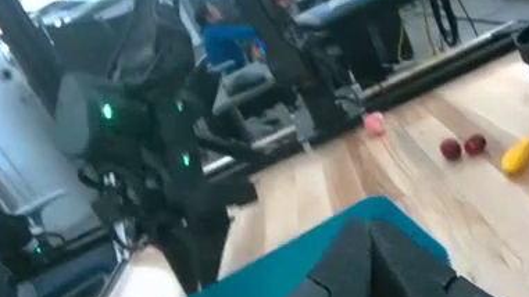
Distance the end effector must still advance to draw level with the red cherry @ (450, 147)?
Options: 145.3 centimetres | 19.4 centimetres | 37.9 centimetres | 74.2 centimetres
37.9 centimetres
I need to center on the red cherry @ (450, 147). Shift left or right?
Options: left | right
right
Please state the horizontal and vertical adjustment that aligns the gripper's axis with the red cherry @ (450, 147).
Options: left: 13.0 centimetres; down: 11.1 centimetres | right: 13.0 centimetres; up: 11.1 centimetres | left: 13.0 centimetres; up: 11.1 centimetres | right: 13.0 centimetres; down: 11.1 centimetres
right: 13.0 centimetres; down: 11.1 centimetres
